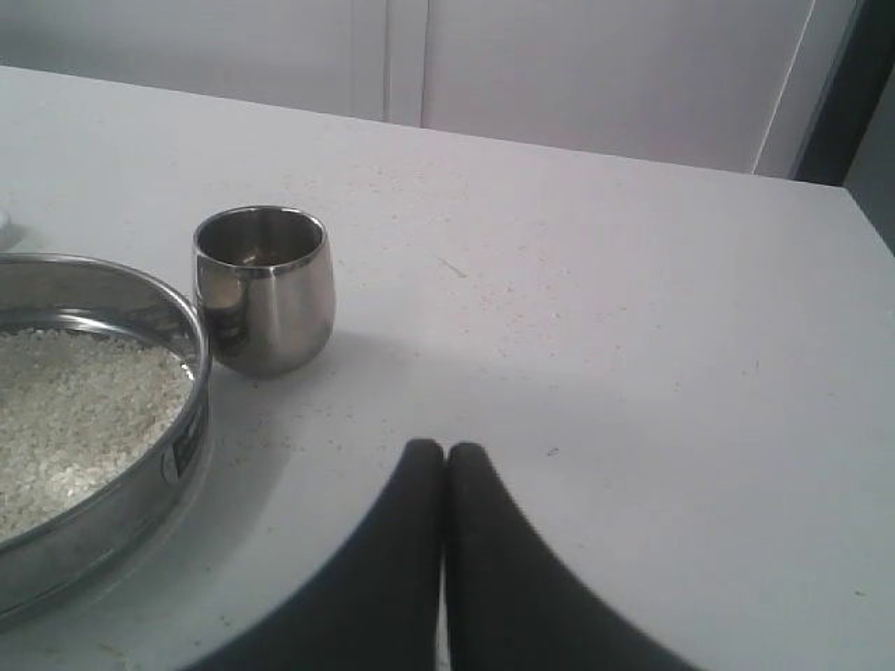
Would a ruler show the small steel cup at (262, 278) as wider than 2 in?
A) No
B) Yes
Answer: B
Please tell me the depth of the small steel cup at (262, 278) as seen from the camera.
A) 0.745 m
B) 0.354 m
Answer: B
